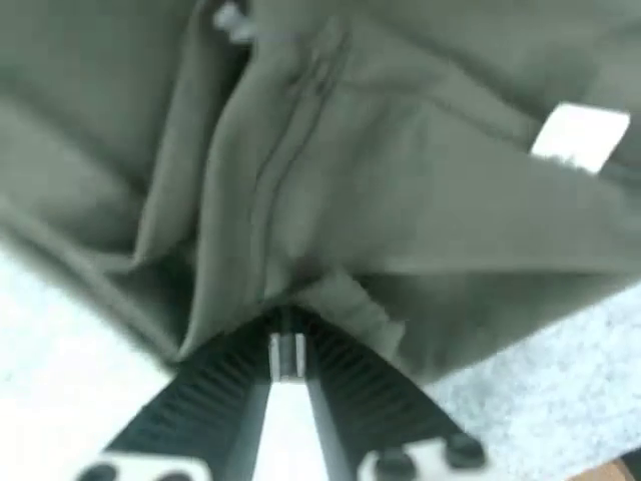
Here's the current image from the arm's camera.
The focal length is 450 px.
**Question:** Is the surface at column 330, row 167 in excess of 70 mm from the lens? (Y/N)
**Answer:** Y

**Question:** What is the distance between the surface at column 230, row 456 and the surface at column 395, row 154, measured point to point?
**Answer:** approx. 8.7 cm

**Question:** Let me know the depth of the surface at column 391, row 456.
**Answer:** approx. 7.5 cm

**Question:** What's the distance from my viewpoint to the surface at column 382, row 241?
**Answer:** approx. 13.3 cm

